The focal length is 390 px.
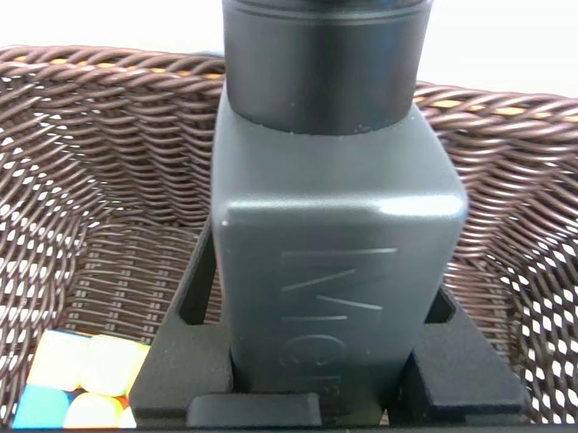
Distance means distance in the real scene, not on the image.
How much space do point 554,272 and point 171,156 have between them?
181mm

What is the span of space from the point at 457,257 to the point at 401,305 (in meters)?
0.168

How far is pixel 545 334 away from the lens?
0.603 feet

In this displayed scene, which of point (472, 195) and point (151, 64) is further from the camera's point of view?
point (472, 195)

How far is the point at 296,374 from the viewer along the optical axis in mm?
69

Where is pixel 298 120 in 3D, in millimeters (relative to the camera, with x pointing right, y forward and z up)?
(1, 54, 13)

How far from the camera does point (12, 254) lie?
6.82 inches

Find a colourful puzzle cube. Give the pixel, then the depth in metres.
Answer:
[74,384], 0.130 metres

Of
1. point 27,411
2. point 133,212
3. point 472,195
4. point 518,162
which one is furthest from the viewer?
point 133,212

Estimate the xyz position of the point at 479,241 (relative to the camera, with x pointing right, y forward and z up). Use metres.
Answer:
(0.095, 0.200, -0.012)

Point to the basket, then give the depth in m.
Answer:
(3, 180), 0.164 m

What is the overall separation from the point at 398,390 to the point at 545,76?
0.894ft

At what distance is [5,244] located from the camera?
0.169 m

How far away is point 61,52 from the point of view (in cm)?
14.0

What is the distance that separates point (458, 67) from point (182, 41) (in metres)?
0.197

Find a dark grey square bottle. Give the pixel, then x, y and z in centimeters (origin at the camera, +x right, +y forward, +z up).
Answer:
(333,240), at (0.5, 4.9, -0.3)

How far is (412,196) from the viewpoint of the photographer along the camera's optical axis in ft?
0.158

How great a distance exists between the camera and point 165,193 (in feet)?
0.650

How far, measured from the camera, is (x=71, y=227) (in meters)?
0.203
